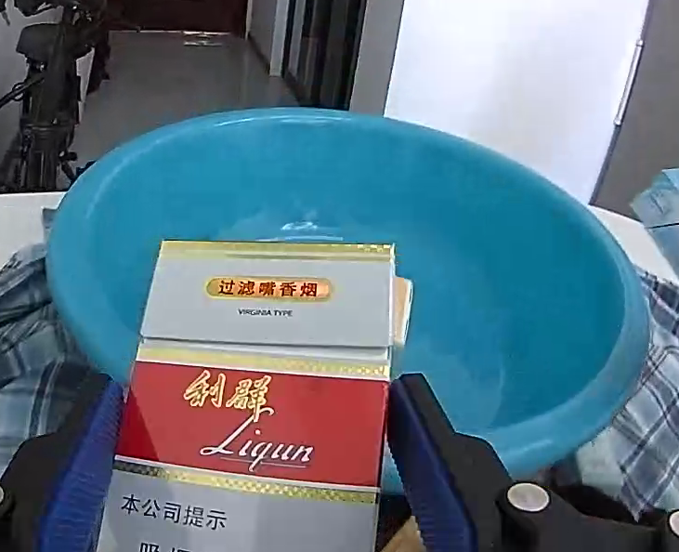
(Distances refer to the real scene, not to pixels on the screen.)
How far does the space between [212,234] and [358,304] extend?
0.311 meters

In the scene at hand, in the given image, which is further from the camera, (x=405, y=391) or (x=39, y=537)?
(x=405, y=391)

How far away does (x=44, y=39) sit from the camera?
48.47 inches

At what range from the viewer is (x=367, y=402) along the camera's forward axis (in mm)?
114

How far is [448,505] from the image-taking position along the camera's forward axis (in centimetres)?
8.6

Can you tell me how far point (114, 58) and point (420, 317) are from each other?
137.08 inches

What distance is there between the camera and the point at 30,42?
4.059 ft

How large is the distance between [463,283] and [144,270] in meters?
0.237

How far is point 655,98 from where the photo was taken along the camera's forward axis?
1.703m

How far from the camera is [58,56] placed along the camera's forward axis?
926 mm

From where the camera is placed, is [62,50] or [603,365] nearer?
[603,365]

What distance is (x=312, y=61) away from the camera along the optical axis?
2.786m

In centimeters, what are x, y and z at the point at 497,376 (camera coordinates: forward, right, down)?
(37.4, 10.8, 6.8)

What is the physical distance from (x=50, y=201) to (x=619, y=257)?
1.525 feet

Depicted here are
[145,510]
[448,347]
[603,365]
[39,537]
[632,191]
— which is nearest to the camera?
[39,537]

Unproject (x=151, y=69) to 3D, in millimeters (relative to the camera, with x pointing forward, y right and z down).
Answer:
(3151, -1113, -1249)

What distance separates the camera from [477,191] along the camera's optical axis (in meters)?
0.436

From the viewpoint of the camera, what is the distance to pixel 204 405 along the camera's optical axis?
0.382 feet

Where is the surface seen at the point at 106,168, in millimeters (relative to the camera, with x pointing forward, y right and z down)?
(333, -146, -67)

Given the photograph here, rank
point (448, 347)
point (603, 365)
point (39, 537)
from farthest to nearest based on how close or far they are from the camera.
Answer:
point (448, 347)
point (603, 365)
point (39, 537)

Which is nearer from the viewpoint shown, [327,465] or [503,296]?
[327,465]

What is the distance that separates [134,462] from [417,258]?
36.5 cm

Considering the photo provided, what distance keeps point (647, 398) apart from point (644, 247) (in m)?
0.299
